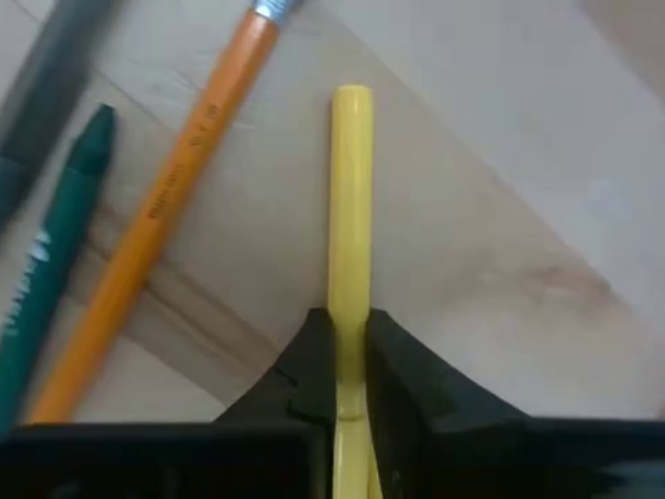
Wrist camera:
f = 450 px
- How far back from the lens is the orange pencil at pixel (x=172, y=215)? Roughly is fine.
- 0.09 m
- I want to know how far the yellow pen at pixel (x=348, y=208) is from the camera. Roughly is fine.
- 0.10 m
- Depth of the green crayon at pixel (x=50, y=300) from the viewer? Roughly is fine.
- 0.09 m
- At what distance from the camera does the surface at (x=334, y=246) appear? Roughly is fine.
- 0.10 m
